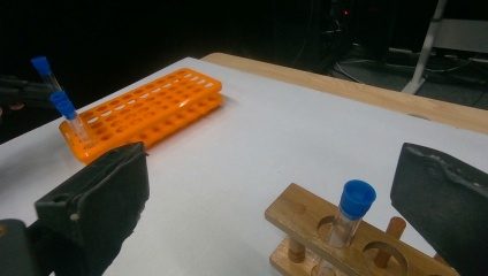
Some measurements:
Physically, the round blue screw cap located at (x=358, y=198) is about 2.1 centimeters in length.
The estimated depth of the round blue screw cap located at (x=358, y=198) from the camera is 13.3 centimeters.
The camera sees the orange rack located at (x=140, y=116) at a depth of 37.7 centimeters.
